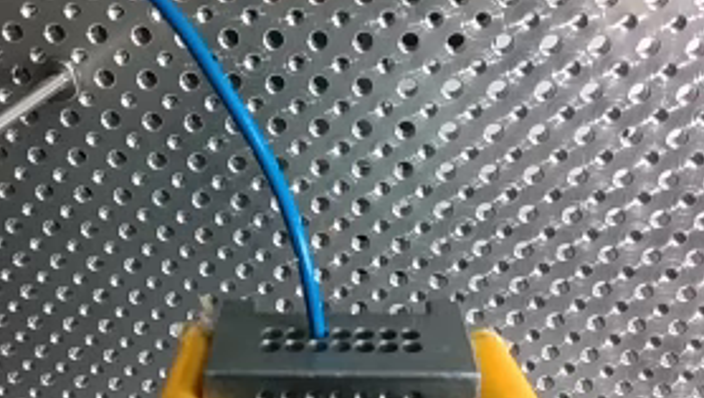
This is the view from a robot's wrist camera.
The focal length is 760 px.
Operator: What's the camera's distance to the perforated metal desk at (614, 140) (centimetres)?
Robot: 34.8
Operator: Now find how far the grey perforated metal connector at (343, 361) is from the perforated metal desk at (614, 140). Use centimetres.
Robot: 26.8
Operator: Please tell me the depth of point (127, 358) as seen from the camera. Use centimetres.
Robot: 42.4
